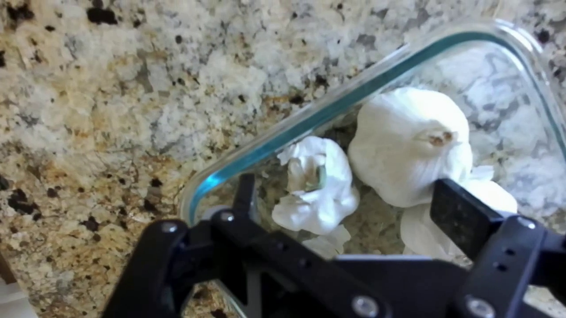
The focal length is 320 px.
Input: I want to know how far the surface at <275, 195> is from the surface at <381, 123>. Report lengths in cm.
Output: ~8.3 cm
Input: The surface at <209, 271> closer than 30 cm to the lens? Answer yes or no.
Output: Yes
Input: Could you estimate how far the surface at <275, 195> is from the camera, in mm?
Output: It's about 207 mm away.
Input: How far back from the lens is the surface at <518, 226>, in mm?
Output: I'd estimate 111 mm.
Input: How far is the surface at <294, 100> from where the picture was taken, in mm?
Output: It's 191 mm away.
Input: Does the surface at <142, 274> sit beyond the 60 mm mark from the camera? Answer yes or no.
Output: Yes
